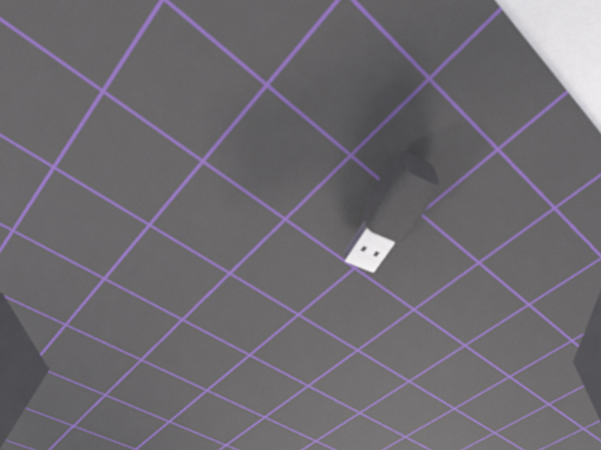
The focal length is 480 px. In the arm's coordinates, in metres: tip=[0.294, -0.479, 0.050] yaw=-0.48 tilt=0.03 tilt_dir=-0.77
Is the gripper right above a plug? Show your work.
Plug: at (392, 209)
Going straight down, the gripper lands at: (313, 220)
Gap right in the picture ~ 0.019 m
Gap up in the picture ~ 0.011 m
Picture right, in the arm's axes = (cos(yaw), sin(yaw)) = (cos(-0.48), sin(-0.48)) = (0.887, -0.462)
Picture up, in the arm's axes = (-sin(yaw), cos(yaw)) = (0.462, 0.887)
Move = gap right * picture right + gap up * picture up = 0.019 * (0.887, -0.462) + 0.011 * (0.462, 0.887) = (0.022, 0.001) m
New position = tip + move = (0.294, -0.479) + (0.022, 0.001) = (0.316, -0.478) m
Distance to move = sqrt(0.022**2 + 0.001**2) = 0.022 m
Lined up (within 0.02 m)? 0.022 >= 0.02, so no
